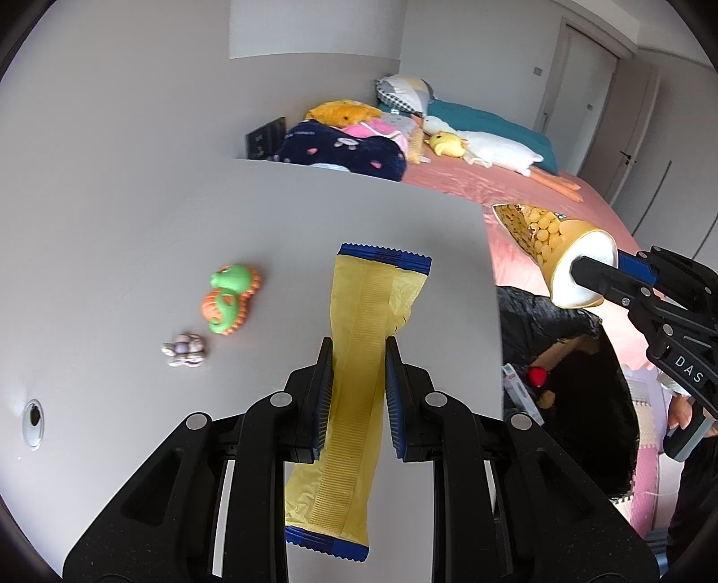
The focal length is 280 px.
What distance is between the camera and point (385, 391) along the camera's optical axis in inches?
3.90

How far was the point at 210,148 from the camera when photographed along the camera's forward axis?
40.6 cm

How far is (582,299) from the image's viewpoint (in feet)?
0.421

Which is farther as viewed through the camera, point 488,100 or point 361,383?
point 488,100

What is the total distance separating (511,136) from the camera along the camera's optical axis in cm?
143.9

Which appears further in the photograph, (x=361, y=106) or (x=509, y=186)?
(x=509, y=186)

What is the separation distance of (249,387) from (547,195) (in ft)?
5.332

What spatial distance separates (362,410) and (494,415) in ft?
0.560

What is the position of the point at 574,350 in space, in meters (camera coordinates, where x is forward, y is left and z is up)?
(0.461, -0.464, -0.139)

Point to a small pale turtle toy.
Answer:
(184, 350)

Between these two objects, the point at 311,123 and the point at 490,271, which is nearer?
the point at 490,271

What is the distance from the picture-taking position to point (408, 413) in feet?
0.243

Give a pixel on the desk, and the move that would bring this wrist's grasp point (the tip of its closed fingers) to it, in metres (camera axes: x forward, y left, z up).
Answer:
(299, 224), offset (0.218, 0.081, 0.116)

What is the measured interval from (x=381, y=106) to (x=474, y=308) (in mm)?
1811

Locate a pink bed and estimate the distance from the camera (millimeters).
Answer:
[516,189], 1196 millimeters

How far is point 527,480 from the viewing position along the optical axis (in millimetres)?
43

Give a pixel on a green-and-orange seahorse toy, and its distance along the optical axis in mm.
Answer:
(229, 298), 229 mm

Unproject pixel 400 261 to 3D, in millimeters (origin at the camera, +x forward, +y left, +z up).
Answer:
(129, -18, 12)

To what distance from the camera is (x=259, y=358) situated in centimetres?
22.1

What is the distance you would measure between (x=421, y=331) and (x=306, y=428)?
0.658ft

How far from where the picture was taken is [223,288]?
9.25 inches
